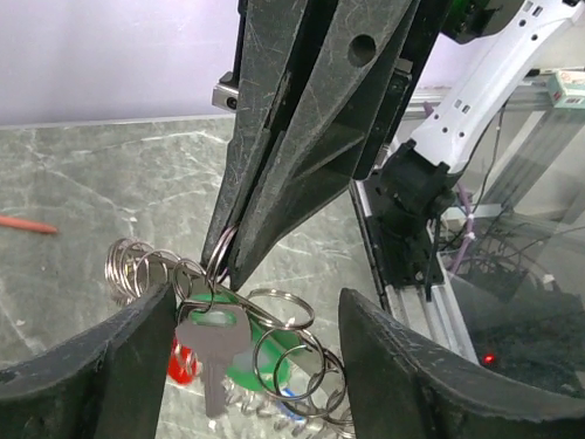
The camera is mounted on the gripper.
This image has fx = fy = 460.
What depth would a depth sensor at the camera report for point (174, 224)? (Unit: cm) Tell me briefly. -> Approximately 63.7 cm.
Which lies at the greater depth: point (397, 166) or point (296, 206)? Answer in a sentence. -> Point (397, 166) lies farther out.
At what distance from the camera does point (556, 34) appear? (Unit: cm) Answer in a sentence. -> Point (556, 34) sits about 46.0 cm away.
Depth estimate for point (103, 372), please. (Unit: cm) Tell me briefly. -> Maybe 8.0 cm.
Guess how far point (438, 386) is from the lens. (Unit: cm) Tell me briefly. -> Close to 7.2 cm.
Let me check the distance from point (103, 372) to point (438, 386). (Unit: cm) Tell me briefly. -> About 5.8 cm.
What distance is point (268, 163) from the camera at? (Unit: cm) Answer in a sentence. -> Its depth is about 13.9 cm.
